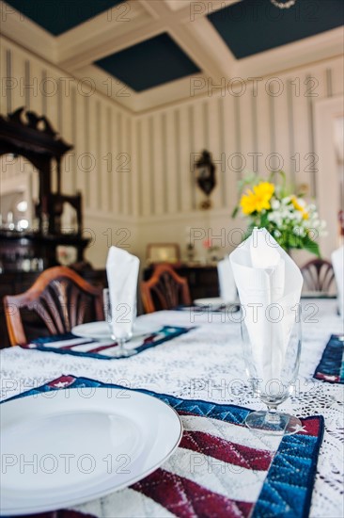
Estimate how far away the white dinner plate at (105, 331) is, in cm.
95.3
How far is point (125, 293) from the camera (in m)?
0.861
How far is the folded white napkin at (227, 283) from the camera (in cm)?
152.0
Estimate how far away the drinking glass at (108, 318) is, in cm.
82.4
